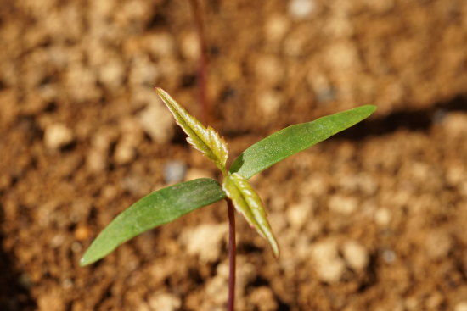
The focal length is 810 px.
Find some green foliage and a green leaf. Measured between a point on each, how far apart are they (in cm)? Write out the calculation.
Green foliage: at (231, 182), depth ~ 9.9 cm
Green leaf: at (153, 213), depth ~ 9.5 cm
Offset in the image plane ~ 1.0 cm
Depth offset = 9.9 - 9.5 = 0.4 cm
Straight-line distance = sqrt(offset in the image plane**2 + depth offset**2) = sqrt(1.0**2 + 0.4**2) = 1.1 cm
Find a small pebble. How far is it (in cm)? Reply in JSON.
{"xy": [205, 241], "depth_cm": 12.8}
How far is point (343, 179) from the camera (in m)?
0.141
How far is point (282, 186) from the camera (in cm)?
13.9
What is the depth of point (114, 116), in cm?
14.3
